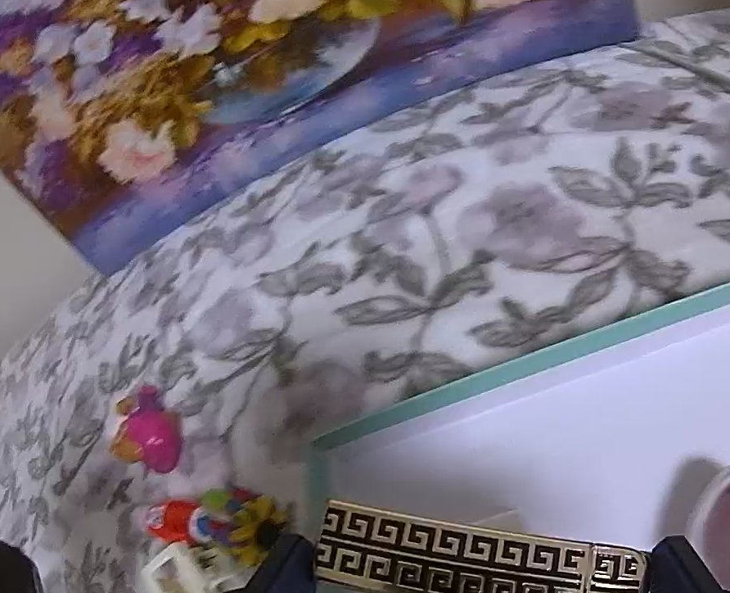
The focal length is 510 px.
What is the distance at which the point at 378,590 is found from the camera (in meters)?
0.097

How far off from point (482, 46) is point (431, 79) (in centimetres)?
4.9

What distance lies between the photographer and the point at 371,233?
32.9cm

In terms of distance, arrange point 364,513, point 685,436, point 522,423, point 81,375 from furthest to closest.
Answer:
point 81,375 > point 522,423 > point 685,436 > point 364,513

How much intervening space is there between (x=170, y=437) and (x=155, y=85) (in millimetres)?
291

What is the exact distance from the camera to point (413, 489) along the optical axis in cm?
22.1

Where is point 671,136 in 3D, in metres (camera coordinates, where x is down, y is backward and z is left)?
(-0.108, -0.257, -0.178)

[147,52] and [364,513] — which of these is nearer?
[364,513]

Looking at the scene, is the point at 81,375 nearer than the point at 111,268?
Yes

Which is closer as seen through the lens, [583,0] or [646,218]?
[646,218]

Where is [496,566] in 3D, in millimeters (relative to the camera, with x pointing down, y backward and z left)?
(58, -95, -27)

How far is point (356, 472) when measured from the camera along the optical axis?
0.241m

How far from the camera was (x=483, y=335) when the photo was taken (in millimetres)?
250

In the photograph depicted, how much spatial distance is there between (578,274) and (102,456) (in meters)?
0.369

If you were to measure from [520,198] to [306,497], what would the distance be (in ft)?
0.690

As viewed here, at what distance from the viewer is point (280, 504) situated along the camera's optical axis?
25.6 cm

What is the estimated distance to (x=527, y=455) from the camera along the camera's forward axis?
20.3 cm

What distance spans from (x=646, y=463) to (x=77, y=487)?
16.27 inches

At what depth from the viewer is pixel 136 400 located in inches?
13.15

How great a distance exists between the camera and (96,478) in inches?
13.97

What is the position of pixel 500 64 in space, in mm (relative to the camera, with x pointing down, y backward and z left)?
(-195, -372, -98)

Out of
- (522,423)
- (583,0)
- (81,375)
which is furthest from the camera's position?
(81,375)

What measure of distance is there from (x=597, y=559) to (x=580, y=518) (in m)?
0.099
